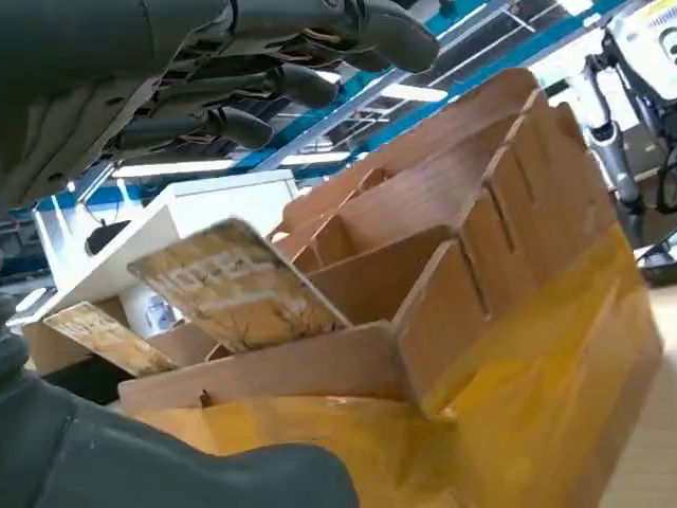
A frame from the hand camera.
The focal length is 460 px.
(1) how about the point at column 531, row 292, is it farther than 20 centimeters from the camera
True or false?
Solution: false
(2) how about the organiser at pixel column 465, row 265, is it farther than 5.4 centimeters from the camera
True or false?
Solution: true
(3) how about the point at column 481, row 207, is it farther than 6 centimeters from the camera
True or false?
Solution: true
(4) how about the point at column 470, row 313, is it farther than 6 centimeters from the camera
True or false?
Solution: true
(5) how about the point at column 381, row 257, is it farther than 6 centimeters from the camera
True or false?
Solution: true
